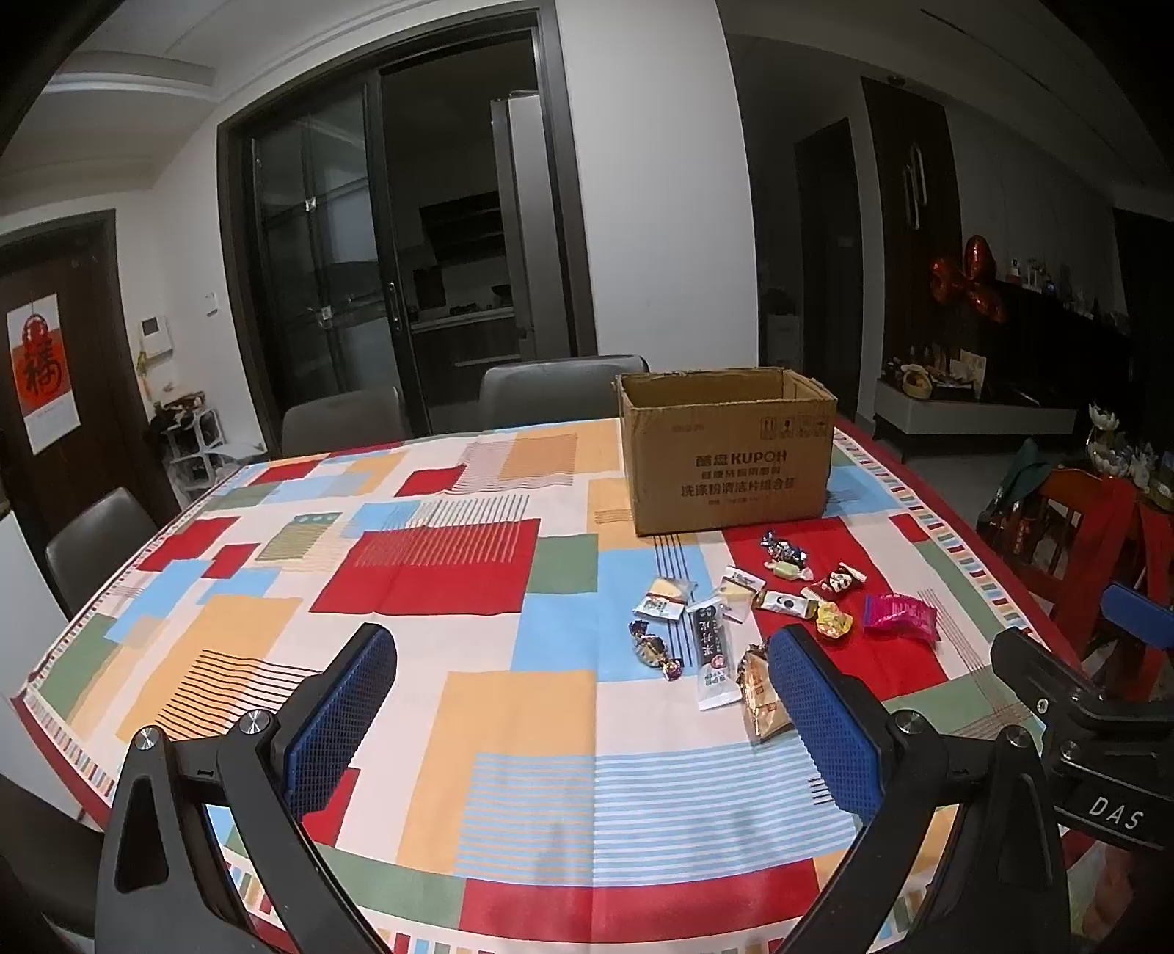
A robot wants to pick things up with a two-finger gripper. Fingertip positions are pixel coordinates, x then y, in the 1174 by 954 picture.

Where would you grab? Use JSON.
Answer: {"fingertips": [[632, 666], [668, 641]]}

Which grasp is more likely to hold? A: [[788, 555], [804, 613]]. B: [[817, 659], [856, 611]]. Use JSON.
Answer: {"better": "B", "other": "slips"}

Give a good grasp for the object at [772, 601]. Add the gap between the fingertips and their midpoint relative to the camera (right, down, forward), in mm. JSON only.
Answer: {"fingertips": [[812, 576], [861, 600]], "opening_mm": 59, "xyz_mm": [249, 86, 386]}

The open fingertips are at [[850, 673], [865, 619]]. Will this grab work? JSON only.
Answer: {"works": false, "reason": "finger_hits_object"}

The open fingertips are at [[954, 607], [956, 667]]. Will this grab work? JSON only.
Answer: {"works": false, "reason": "misses"}

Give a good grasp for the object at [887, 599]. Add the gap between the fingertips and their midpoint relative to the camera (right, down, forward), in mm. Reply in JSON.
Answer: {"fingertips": [[908, 657], [921, 597]], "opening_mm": 86, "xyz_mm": [305, 115, 318]}

